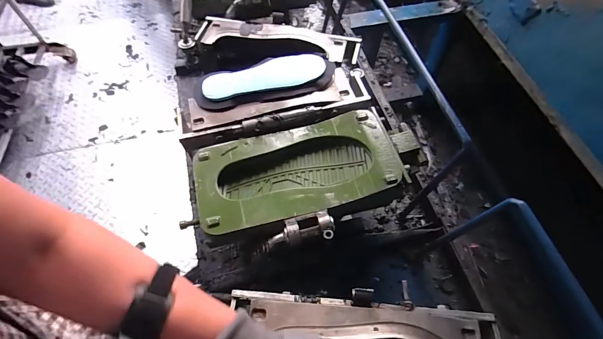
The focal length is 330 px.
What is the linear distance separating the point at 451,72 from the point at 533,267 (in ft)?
3.083

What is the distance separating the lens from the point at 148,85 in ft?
5.853

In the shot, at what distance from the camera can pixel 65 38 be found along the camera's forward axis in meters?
1.973

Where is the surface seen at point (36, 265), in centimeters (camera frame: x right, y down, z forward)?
(-22.0, 8.0, 27.3)

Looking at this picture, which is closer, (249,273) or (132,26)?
(249,273)

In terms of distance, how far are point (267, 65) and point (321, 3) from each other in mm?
550

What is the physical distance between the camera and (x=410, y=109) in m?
1.649

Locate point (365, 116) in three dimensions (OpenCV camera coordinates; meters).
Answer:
(0.116, -0.097, 0.597)

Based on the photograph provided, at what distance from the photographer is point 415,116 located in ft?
5.427

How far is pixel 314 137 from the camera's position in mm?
600

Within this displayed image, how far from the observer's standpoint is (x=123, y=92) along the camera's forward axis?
1.743 meters

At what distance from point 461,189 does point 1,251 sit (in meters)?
1.588

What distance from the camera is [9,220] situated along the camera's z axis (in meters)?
0.264

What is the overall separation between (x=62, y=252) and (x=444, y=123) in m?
1.639

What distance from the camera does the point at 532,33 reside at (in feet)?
3.143

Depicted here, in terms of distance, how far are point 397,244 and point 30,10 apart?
8.398ft

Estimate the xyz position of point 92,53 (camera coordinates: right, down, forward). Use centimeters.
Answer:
(-122.0, -68.0, 191.8)

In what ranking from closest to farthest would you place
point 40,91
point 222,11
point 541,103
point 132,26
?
point 222,11, point 541,103, point 40,91, point 132,26

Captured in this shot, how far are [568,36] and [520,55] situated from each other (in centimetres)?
14.1

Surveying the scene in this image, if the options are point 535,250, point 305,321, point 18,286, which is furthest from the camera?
point 535,250

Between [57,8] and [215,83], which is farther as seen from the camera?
[57,8]

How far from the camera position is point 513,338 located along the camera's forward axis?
1.223 m

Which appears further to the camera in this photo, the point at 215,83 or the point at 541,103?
the point at 541,103
